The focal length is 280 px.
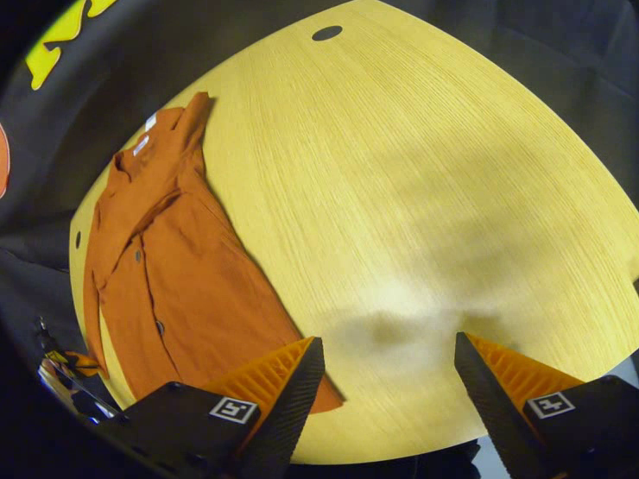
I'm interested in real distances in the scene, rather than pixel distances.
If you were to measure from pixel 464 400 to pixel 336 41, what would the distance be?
22.39 inches

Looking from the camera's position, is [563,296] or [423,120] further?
[423,120]

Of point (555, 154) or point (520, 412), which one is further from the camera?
point (555, 154)

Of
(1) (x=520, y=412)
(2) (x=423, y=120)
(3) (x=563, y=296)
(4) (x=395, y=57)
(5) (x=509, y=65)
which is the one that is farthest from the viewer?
(5) (x=509, y=65)

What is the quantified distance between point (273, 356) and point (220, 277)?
0.625ft

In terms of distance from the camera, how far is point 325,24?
38.2 cm

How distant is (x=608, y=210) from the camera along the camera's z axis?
0.486 feet

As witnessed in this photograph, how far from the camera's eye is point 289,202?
29.5 cm

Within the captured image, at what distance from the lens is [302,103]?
328 mm

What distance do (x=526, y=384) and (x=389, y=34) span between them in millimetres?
493

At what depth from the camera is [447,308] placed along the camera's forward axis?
0.21 metres

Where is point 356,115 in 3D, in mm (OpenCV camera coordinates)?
(36, -162, 288)

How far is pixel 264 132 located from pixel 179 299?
0.886ft

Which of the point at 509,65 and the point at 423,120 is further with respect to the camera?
the point at 509,65

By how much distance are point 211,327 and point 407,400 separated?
8.86 inches

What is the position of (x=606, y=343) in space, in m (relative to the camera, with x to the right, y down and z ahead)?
(0.241, 0.119, 0.127)

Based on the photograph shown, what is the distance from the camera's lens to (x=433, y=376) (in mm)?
198

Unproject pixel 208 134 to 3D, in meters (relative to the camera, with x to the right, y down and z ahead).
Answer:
(-0.191, -0.184, 0.399)

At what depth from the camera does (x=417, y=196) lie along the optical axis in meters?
0.24

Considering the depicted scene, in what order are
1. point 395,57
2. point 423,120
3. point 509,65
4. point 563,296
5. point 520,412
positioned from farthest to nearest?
point 509,65, point 395,57, point 423,120, point 563,296, point 520,412

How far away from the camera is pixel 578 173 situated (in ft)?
0.55

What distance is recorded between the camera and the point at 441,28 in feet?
1.55

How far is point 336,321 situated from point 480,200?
7.13 inches
